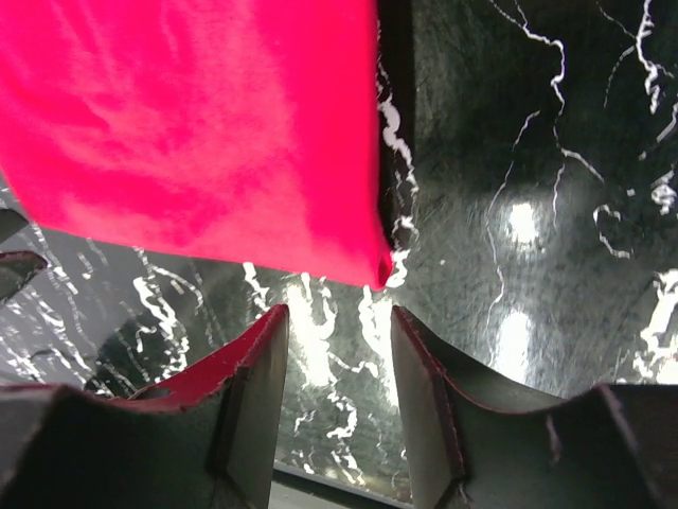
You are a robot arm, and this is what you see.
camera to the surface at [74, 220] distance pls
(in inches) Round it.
9
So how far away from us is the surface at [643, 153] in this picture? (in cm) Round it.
13
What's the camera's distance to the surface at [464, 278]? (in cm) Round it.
18
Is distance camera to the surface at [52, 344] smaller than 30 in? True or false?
True.
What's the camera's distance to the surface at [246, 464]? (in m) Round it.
0.08
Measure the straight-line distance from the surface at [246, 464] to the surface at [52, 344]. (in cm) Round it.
43
